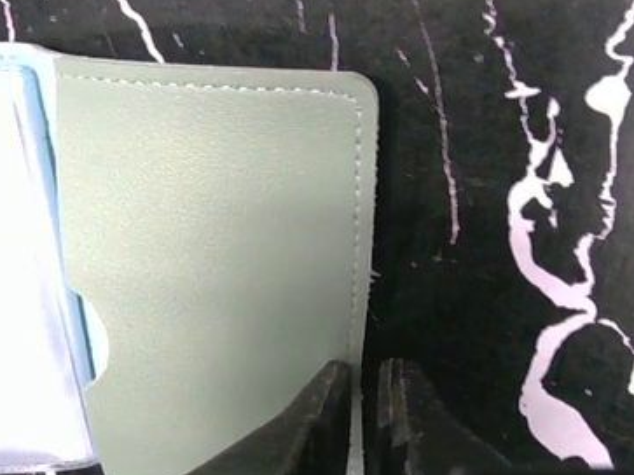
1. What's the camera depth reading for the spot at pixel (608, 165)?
Estimated at 120 millimetres.
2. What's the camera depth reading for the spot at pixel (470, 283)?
Estimated at 136 millimetres.
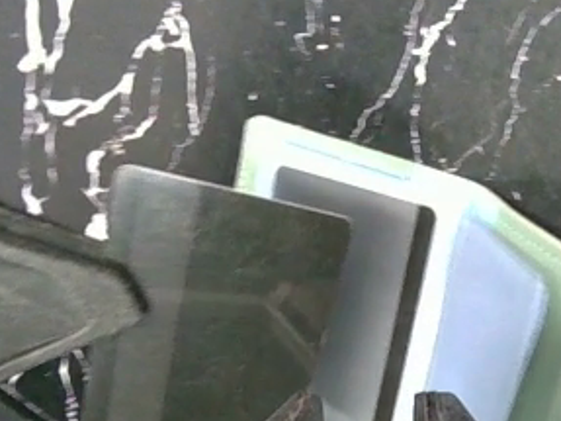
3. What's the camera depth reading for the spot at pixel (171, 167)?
Estimated at 279 millimetres.
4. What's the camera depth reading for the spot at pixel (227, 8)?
Estimated at 258 millimetres.
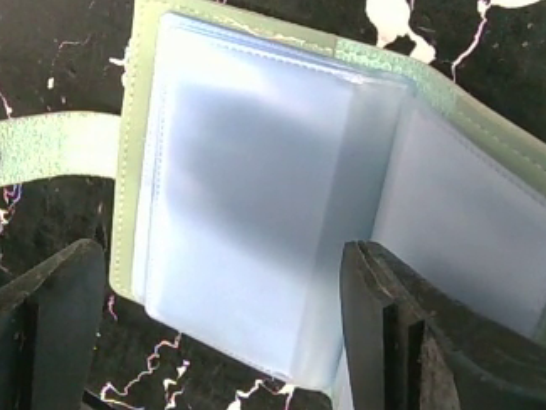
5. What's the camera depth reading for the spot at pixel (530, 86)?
Estimated at 150 millimetres.
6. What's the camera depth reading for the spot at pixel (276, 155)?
Estimated at 172 millimetres.
